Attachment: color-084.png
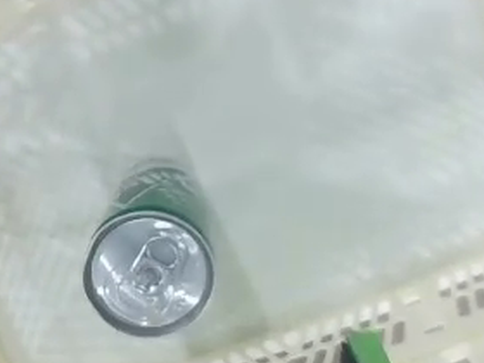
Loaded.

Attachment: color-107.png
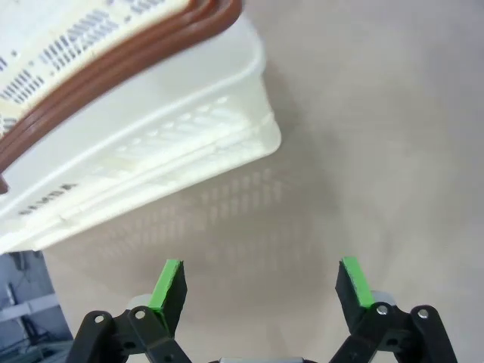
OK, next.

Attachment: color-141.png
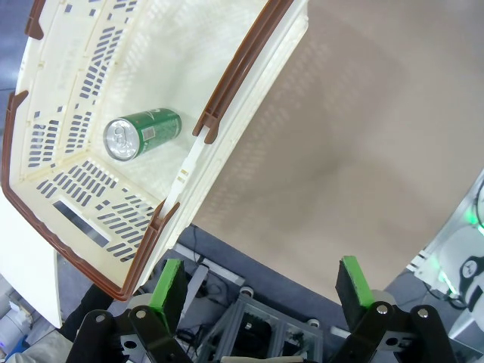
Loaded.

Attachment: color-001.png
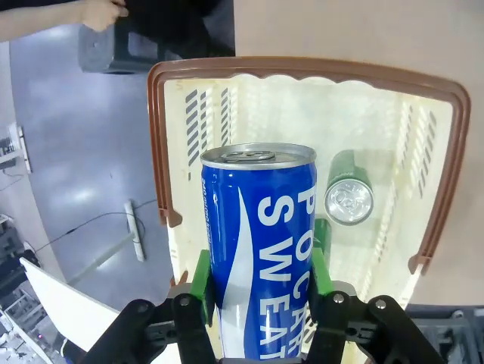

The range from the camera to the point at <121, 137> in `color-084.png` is 35.6 centimetres.
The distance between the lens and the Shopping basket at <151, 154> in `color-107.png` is 17.3 centimetres.
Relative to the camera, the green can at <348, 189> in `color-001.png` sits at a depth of 26.1 centimetres.
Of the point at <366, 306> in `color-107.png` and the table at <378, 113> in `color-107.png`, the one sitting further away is the table at <378, 113> in `color-107.png`.
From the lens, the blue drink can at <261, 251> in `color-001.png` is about 10.6 centimetres away.
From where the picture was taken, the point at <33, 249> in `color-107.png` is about 30.3 centimetres away.
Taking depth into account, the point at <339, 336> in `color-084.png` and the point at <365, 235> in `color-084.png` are 6.2 centimetres apart.
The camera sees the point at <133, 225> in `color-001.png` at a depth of 180.1 centimetres.
